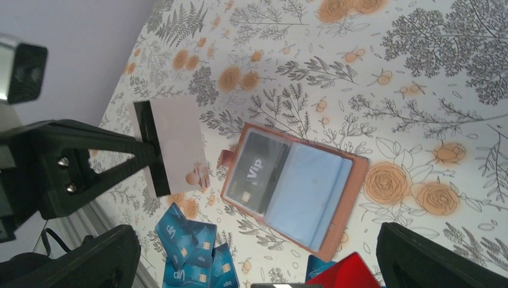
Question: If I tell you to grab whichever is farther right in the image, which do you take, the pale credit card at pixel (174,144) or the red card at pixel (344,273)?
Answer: the red card

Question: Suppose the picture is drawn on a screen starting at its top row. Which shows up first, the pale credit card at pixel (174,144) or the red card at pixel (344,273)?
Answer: the pale credit card

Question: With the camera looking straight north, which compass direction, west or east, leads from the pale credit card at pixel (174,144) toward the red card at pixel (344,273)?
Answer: east

